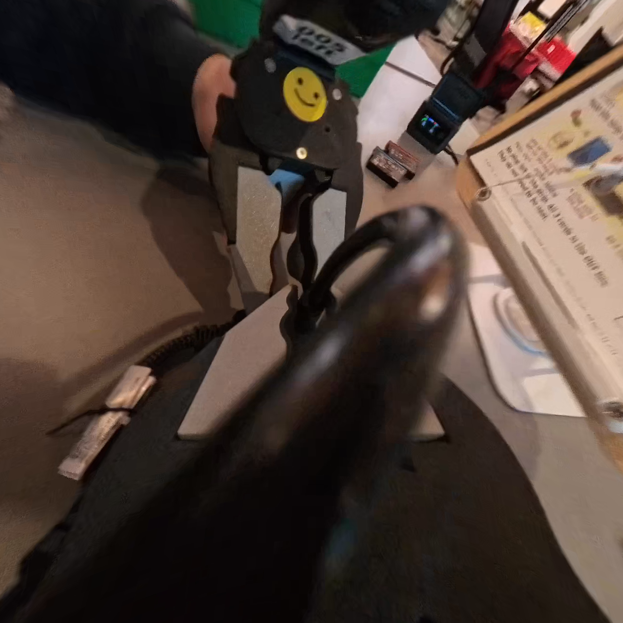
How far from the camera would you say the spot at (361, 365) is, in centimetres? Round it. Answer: about 5cm
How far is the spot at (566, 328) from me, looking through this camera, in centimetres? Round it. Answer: about 19cm
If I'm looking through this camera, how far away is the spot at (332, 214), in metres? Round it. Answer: about 0.17m
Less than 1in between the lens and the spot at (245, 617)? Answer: no
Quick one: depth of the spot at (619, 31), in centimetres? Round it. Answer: about 408cm
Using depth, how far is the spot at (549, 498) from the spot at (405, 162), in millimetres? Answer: about 423mm
